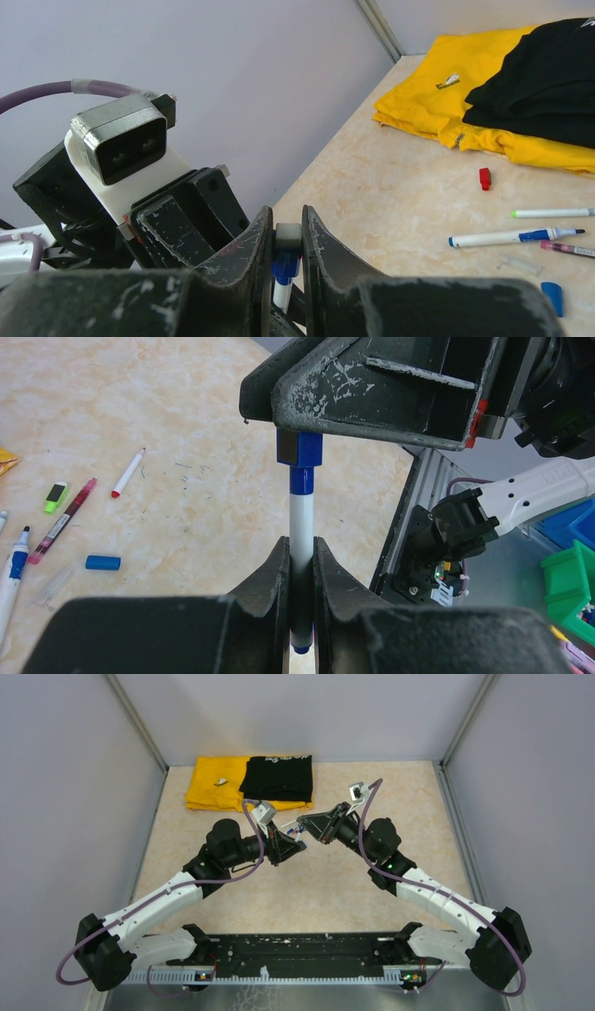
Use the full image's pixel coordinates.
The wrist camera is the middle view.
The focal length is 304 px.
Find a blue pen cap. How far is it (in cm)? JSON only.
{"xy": [299, 449], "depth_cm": 9.9}
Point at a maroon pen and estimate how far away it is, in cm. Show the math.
Location: (63, 521)
Endpoints: (31, 563), (96, 479)
Apparent size = √((96 - 31)² + (563 - 479)²) = 106 px
Real size ≈ 11.4 cm
Distance from the camera = focal length · real size / apparent size = 304 · 11.4 / 106 = 32.7 cm
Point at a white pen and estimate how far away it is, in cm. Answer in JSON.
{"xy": [302, 516], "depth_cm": 11.0}
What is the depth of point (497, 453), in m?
0.669
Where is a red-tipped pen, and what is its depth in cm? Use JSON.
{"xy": [128, 472], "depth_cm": 39.3}
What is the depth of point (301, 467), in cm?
10.3
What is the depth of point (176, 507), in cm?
40.3
